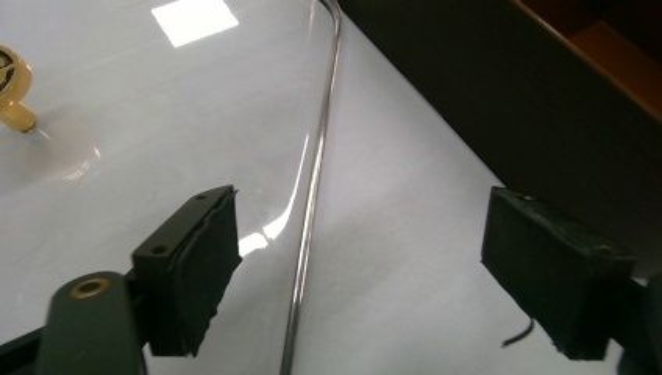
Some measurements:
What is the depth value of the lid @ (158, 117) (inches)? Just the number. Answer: 6.1
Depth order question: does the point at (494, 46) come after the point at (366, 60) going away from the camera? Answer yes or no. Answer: no
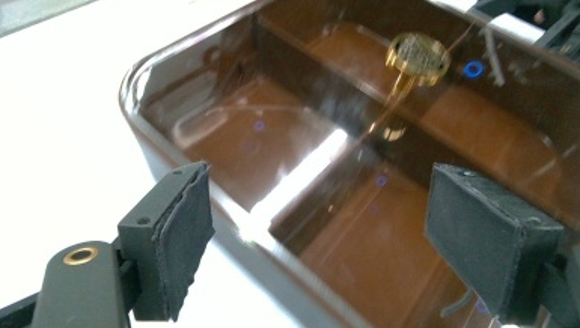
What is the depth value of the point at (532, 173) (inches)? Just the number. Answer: 9.9
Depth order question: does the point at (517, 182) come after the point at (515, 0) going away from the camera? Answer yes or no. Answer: no
